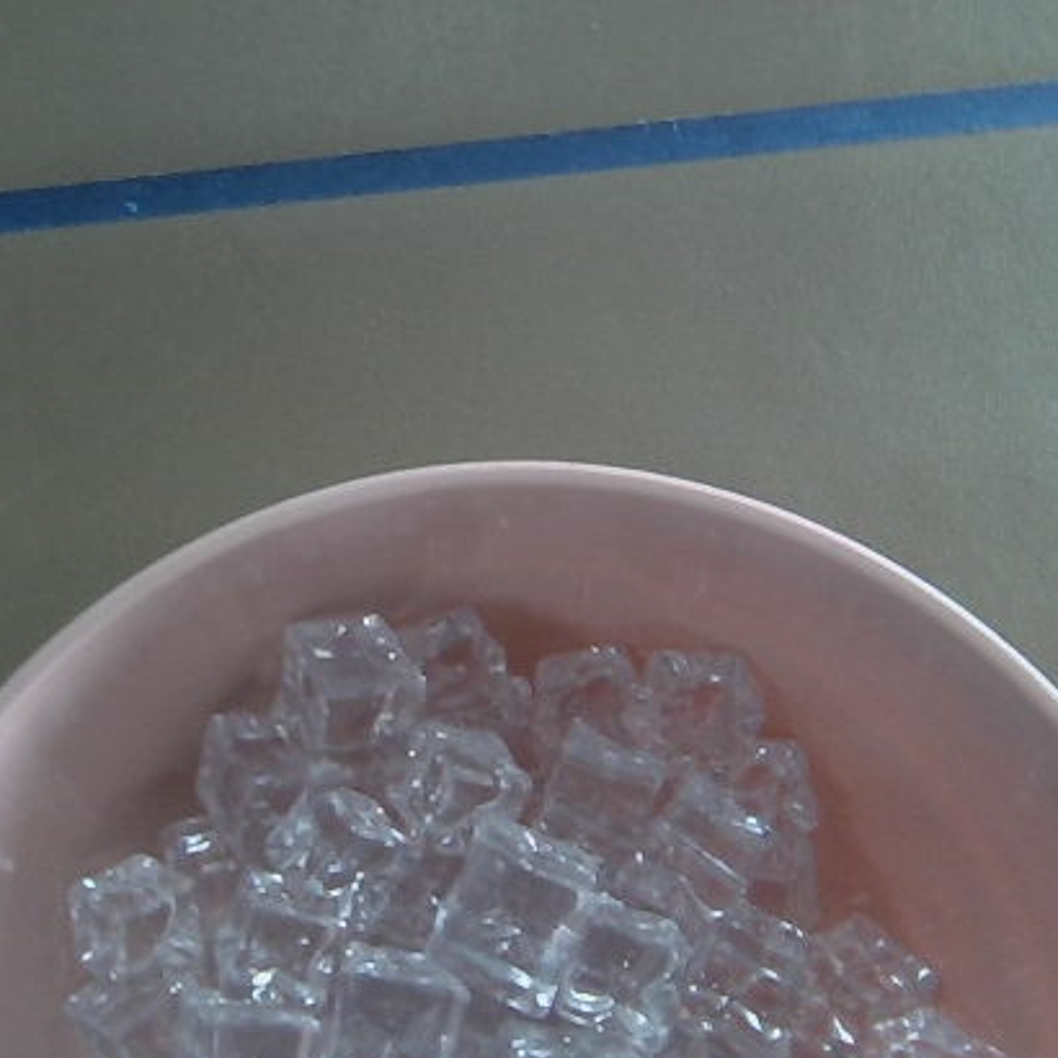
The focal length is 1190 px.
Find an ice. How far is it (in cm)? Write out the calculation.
Position in the image: (504, 932)
Opposite edges: (482, 991), (543, 838)
Span in the image = √((543 − 482)² + (991 − 838)²) = 165 px
Physical span ≈ 2.9 cm
Distance from the camera = focal length × physical span / span in the image = 1190 × 2.9 / 165 = 20.9 cm
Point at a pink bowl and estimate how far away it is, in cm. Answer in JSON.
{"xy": [987, 827], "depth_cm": 19.3}
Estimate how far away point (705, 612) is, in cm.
20.8
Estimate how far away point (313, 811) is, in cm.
22.3
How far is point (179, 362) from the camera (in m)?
0.28
